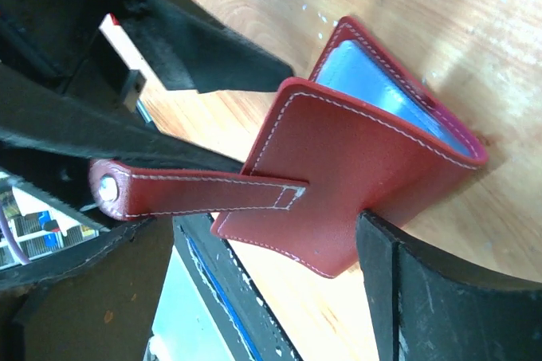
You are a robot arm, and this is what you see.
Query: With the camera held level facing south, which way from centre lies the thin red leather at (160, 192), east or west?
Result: east
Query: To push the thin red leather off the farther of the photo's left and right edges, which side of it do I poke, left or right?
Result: left
